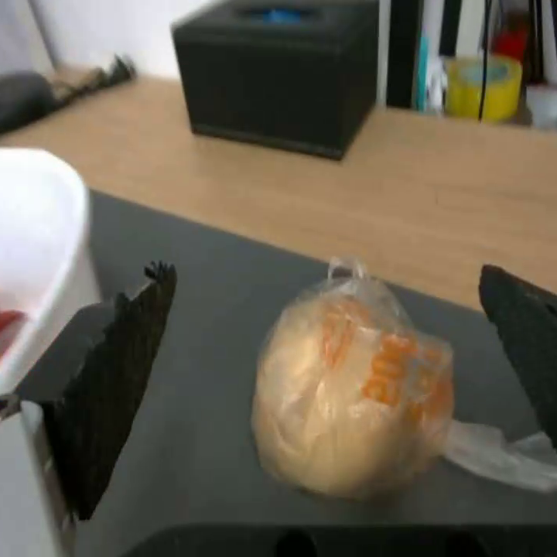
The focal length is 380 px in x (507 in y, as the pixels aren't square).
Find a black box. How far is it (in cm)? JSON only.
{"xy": [281, 76], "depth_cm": 36.7}
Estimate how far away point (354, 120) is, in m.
0.386
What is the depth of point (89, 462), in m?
0.077
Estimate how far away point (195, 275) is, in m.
0.283
